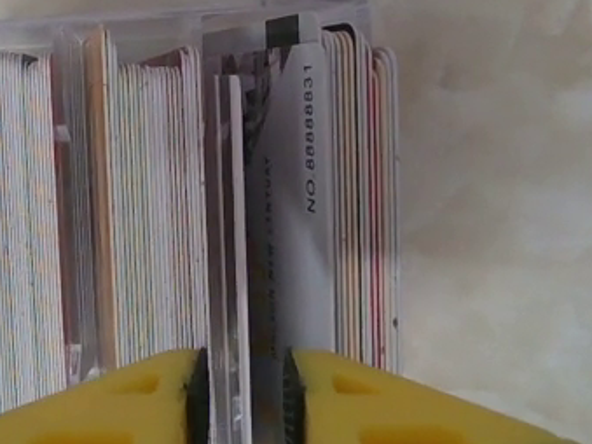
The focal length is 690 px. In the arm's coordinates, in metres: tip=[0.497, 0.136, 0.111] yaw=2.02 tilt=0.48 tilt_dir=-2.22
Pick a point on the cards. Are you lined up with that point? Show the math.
Cards: pixel (147, 221)
Going straight down, the gripper lands at: (285, 317)
Offset right in the image ≈ -0.027 m
Offset up in the image ≈ 0.016 m
Image right, in the arm's axes = (cos(yaw), sin(yaw)) = (cos(2.02), sin(2.02)) = (-0.434, 0.901)
Image up, in the arm's axes = (-sin(yaw), cos(yaw)) = (-0.901, -0.434)
Move = offset right × image right + offset up × image up = -0.027 × (-0.434, 0.901) + 0.016 × (-0.901, -0.434) = (-0.003, -0.031) m
New position = tip + move = (0.497, 0.136) + (-0.003, -0.031) = (0.494, 0.105) m
Length of the move = √((-0.003)² + (-0.031)²) = 0.031 m
Lined up (within 0.02 m)? 0.031 ≥ 0.02, so no
